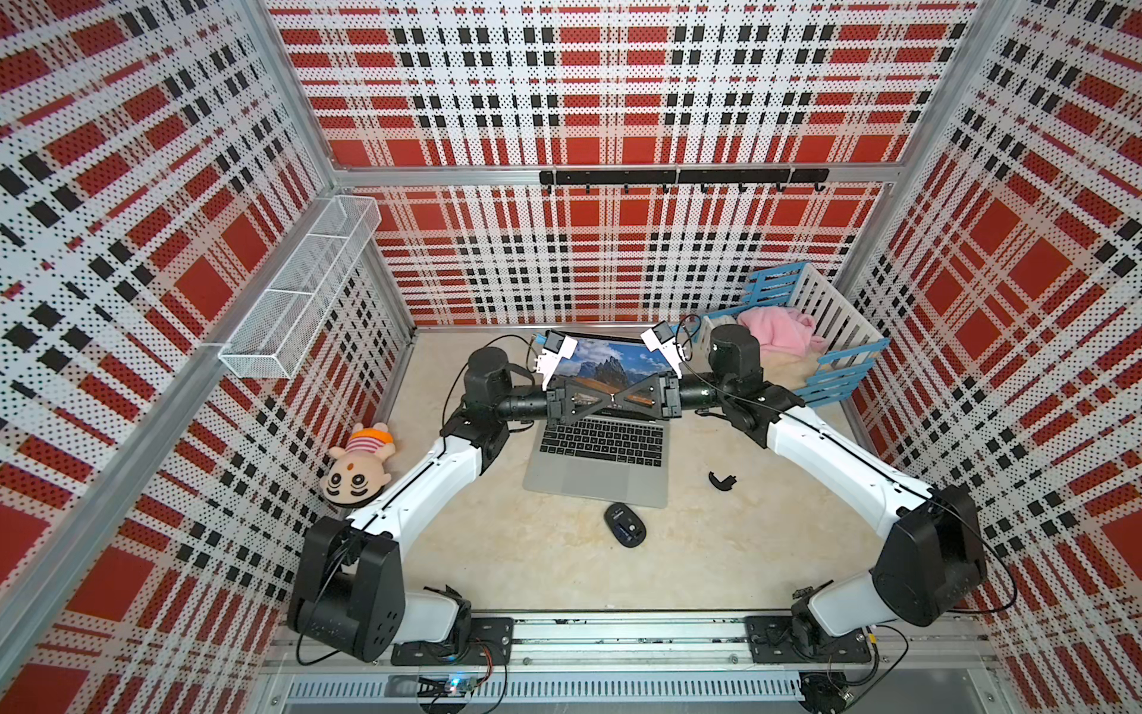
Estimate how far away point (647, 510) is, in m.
0.90
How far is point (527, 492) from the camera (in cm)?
93.6
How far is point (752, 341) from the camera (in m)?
0.61
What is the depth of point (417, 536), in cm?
49.8
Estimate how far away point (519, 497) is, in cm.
92.3
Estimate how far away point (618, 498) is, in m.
0.91
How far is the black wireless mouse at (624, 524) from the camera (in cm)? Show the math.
Actual size ≈ 9.6 cm
Edges: (606, 507), (642, 542)
Size in pixels = √((642 - 606)² + (542 - 507)²) = 50 px
Focal length ≈ 440 px
Depth = focal length · actual size / size in pixels = 440 · 9.6 / 50 = 84.5 cm
